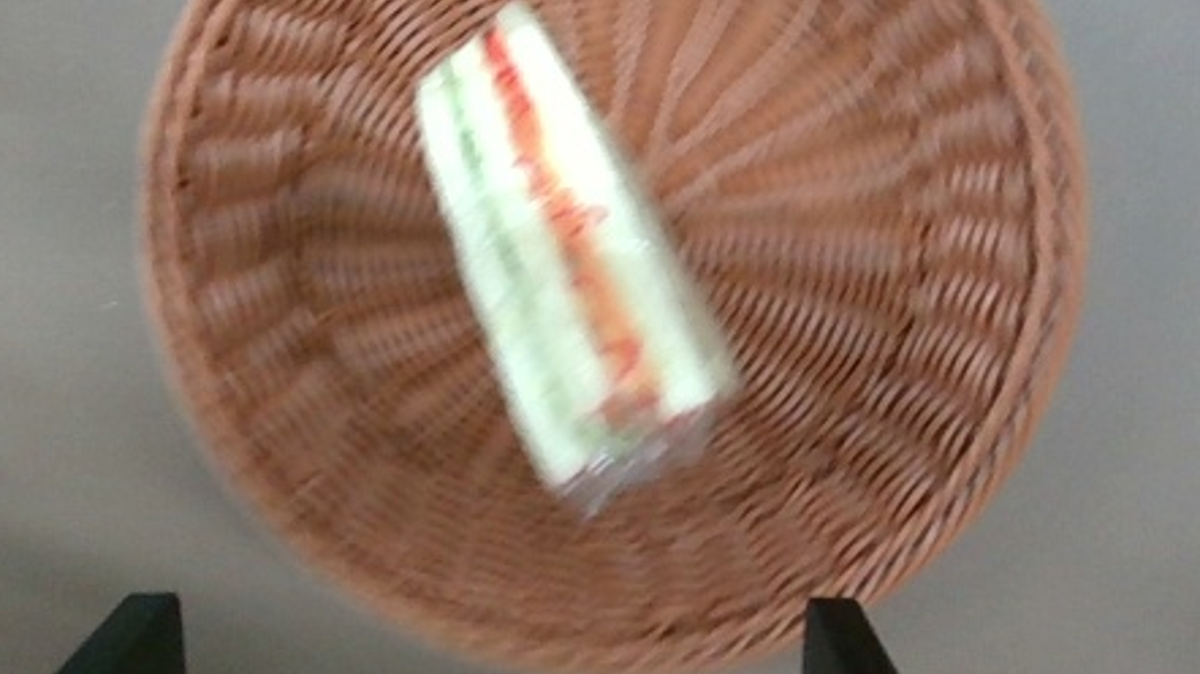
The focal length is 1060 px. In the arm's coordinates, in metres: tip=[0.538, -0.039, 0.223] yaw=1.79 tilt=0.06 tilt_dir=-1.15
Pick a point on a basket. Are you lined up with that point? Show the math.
Basket: at (818, 58)
Spot straight below the gripper: (554, 414)
Error right in the picture ≈ 0.081 m
Error up in the picture ≈ 0.088 m
Picture right, in the arm's axes = (cos(yaw), sin(yaw)) = (cos(1.79), sin(1.79)) = (-0.217, 0.976)
Picture up, in the arm's axes = (-sin(yaw), cos(yaw)) = (-0.976, -0.217)
Move = error right * picture right + error up * picture up = 0.081 * (-0.217, 0.976) + 0.088 * (-0.976, -0.217) = (-0.103, 0.060) m
Goal = tip + move = (0.538, -0.039) + (-0.103, 0.060) = (0.435, 0.021) m
Length of the move = sqrt((-0.103)^2 + 0.060^2) = 0.119 m
Lined up (within 0.02 m)? 0.119 >= 0.02, so no
